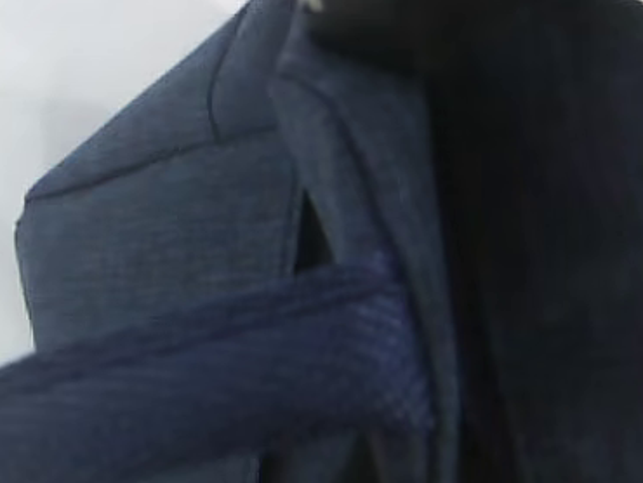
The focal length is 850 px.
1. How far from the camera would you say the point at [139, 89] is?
313mm
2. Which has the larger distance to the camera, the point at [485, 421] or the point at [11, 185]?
the point at [11, 185]
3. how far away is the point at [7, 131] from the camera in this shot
303mm
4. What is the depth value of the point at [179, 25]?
320mm
